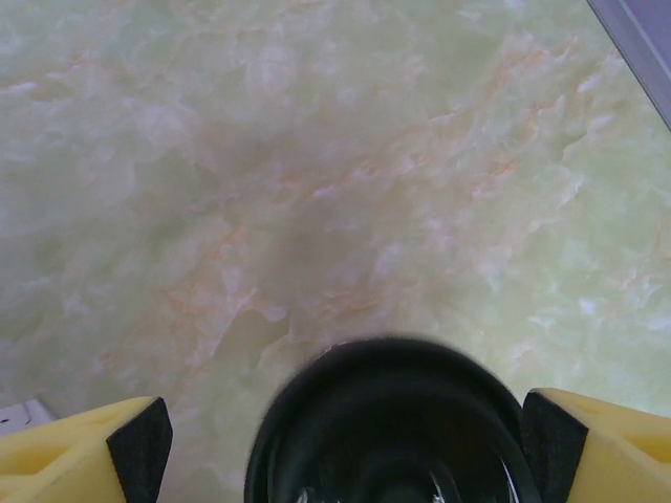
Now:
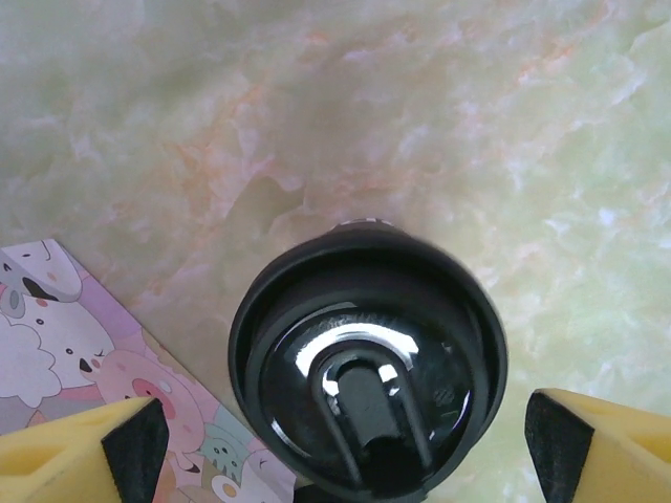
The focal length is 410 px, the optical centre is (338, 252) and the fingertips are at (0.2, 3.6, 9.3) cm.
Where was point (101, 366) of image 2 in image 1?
out of view
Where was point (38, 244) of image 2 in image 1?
[19, 407]
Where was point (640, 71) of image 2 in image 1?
[576, 175]
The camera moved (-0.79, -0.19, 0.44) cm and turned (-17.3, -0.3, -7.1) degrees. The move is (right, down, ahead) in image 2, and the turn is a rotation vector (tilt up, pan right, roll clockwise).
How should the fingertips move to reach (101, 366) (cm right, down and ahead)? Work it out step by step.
In image 1: out of view, so can't triangulate
Estimated depth ≈ 19.8 cm
Right of the camera ≈ -11.6 cm
Down from the camera ≈ 5.6 cm
From the fingertips = (right, down, depth) − fingertips = (-11.6, 5.6, 19.8) − (0.2, 3.6, 9.3) = (-11.8, 2.0, 10.5) cm
Between the fingers? no
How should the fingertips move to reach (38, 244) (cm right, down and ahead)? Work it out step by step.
In image 1: (19, 407)
Lens distortion: small
Without the rotation = (19, 407) rotated by (17.3, 0.3, 7.1) degrees = (30, 239)
Shift in x = 30 − 38 = -8 px, too small to triangulate
Estimated depth ≈ 22.5 cm
Right of the camera ≈ -16.7 cm
Down from the camera ≈ -0.4 cm
From the fingertips = (right, down, depth) − fingertips = (-16.7, -0.4, 22.5) − (0.2, 3.6, 9.3) = (-16.9, -4.0, 13.2) cm
Between the fingers? no
